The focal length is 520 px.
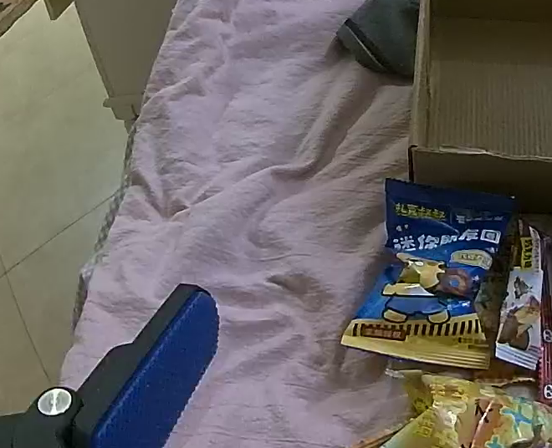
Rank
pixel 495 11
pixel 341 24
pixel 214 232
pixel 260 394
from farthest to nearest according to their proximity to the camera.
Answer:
pixel 341 24
pixel 495 11
pixel 214 232
pixel 260 394

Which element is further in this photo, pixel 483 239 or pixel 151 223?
pixel 151 223

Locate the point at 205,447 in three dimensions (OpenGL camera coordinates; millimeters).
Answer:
(-43, -116, -252)

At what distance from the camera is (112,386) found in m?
0.086

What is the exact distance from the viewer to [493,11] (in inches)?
14.29

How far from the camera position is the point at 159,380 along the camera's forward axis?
0.095 m

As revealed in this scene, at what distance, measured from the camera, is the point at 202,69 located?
1.428 feet

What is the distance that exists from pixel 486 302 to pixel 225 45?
0.333m

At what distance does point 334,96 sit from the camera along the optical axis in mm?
408

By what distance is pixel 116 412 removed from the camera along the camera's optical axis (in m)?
0.080

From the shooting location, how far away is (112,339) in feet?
0.930

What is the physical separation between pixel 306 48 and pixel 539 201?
26.3cm

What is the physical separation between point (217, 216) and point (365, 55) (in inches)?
7.84

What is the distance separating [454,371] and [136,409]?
0.199 meters

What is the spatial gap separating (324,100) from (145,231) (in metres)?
0.177

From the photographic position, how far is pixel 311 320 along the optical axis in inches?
11.49

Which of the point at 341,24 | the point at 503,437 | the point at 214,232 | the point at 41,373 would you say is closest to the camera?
the point at 503,437

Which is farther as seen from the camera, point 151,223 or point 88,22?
point 88,22

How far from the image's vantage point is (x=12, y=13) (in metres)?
1.949

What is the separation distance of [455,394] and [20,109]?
1568mm

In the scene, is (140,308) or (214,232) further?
(214,232)

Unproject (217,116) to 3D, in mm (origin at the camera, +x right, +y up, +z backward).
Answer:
(-51, 86, -420)

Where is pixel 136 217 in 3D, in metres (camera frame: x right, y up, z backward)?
(-0.107, 0.002, -0.383)
